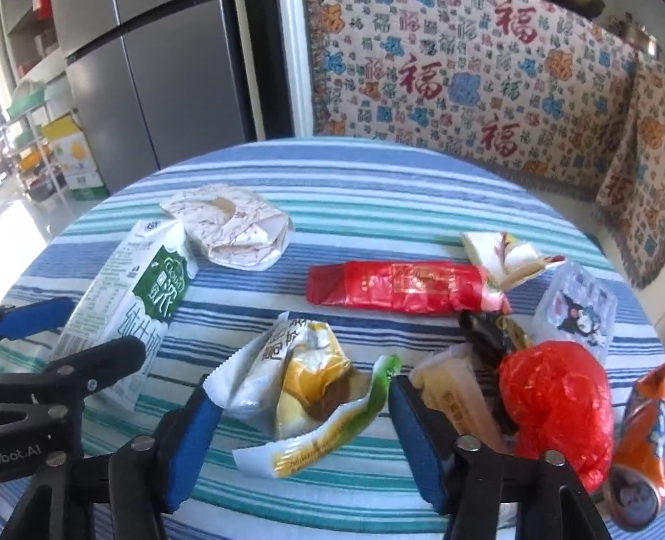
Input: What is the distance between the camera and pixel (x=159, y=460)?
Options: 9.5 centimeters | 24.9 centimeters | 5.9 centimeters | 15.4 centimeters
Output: 5.9 centimeters
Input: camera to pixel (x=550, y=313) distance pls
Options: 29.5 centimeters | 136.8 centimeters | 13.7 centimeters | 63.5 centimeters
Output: 13.7 centimeters
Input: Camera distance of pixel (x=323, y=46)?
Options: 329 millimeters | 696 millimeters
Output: 696 millimeters
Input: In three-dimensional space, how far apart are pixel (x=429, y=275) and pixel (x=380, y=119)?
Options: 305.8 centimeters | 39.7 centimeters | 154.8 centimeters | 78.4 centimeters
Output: 78.4 centimeters
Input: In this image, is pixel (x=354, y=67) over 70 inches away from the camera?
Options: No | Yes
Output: No
